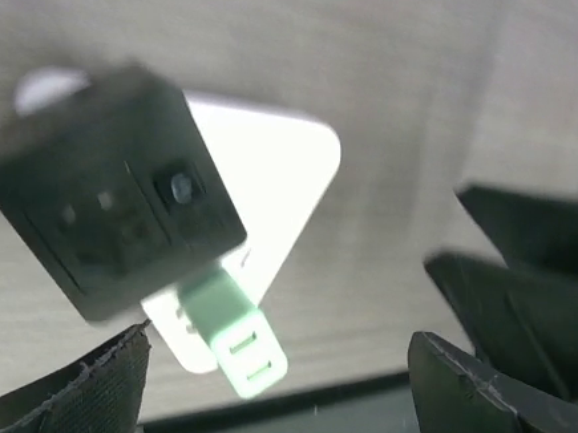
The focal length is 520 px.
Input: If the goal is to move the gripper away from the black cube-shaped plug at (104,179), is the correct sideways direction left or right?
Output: right
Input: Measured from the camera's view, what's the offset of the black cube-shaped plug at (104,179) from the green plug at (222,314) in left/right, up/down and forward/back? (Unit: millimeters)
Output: left 24 mm, then up 43 mm, then back 66 mm
